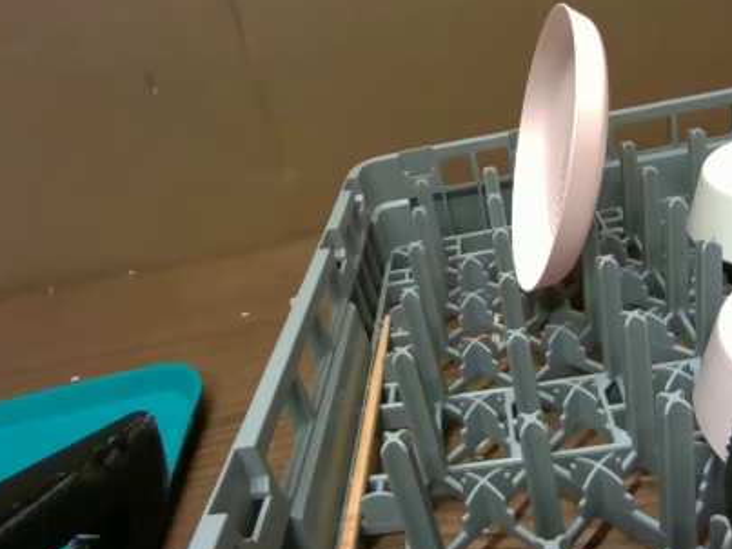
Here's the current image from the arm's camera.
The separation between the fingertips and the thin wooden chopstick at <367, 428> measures 25.3 centimetres.
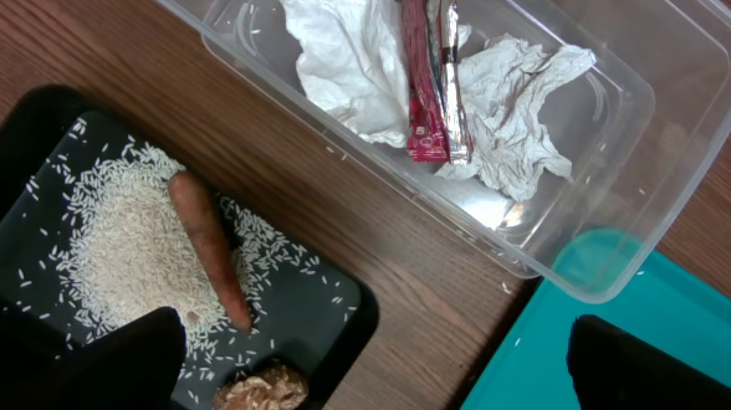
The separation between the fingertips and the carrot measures 21.7 centimetres.
